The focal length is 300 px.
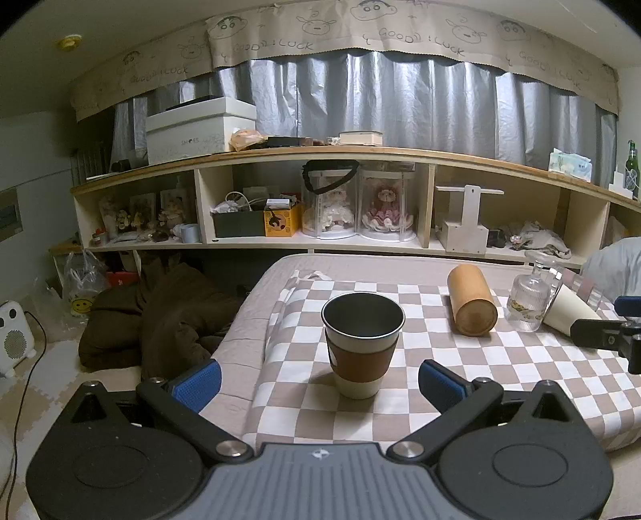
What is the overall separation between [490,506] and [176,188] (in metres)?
1.24

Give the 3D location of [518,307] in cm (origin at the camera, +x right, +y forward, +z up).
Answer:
(32.0, 40.9, -2.8)

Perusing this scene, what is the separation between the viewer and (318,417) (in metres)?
0.30

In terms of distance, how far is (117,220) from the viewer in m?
1.07

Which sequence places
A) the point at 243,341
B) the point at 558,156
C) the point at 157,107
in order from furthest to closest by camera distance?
the point at 157,107
the point at 558,156
the point at 243,341

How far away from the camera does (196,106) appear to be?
702 millimetres

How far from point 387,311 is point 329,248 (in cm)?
57.2

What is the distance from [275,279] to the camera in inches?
28.23

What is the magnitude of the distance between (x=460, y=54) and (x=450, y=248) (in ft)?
2.48

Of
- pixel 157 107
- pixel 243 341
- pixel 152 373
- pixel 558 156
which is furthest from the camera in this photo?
pixel 157 107

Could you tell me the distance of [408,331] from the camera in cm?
43.2

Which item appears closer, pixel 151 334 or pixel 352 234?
pixel 151 334

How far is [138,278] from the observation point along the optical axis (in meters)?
0.98

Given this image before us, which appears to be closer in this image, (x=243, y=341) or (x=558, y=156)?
(x=243, y=341)

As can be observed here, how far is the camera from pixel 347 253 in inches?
34.22

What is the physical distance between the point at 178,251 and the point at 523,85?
1.47 m

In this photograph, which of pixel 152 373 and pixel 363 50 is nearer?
pixel 152 373

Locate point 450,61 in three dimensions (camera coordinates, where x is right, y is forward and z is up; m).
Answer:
(0.476, 0.777, 0.845)

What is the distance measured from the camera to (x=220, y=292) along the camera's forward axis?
0.80m

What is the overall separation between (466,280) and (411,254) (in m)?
0.41

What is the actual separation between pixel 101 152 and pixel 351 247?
172.2cm

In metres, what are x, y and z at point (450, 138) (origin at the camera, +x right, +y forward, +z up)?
(0.480, 0.927, 0.564)

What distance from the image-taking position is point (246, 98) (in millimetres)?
947
